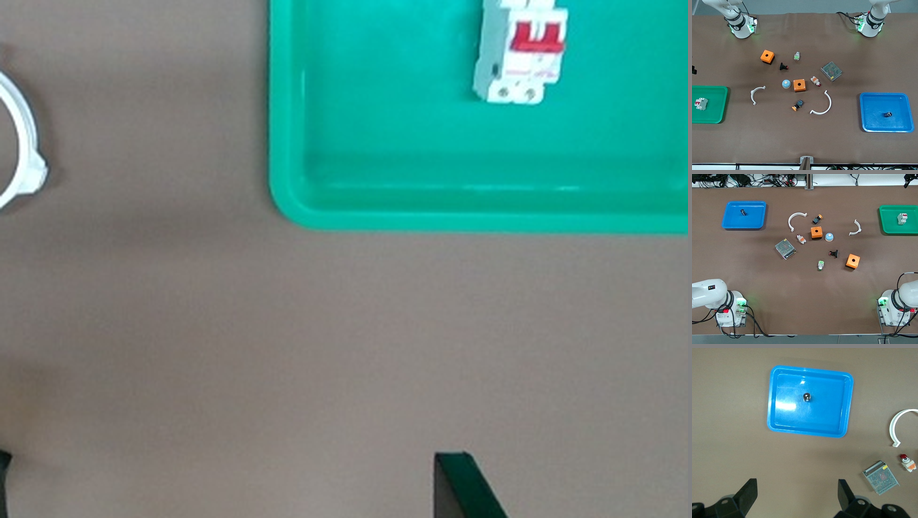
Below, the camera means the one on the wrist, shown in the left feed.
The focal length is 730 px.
Q1. How far away does the tray located at <375, 89> sit from the point where this was shot? (Unit: centimeters)
A1. Depth: 51.8cm.

Q2. What planar move lines the claw up with the tray located at <375, 89>, no forward motion? (Unit: centimeters)
A2. Move 9.1cm to the right and 9.8cm up to align with the tray located at <375, 89>.

